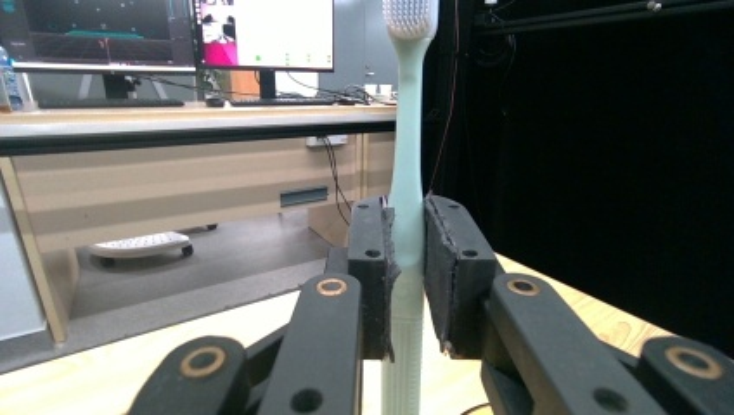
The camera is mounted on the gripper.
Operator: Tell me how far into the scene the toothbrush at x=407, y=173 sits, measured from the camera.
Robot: 10.1 centimeters.
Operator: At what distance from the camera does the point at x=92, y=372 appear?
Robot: 32.0 centimeters.
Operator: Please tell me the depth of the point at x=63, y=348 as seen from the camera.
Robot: 116.7 centimeters.
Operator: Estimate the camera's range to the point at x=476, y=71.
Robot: 136.8 centimeters.
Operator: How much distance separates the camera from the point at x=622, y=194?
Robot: 105.9 centimeters.
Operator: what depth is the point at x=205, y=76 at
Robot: 162.4 centimeters.
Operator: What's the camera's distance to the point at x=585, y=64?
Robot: 109.7 centimeters.
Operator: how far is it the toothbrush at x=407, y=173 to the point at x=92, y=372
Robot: 36.3 centimeters.
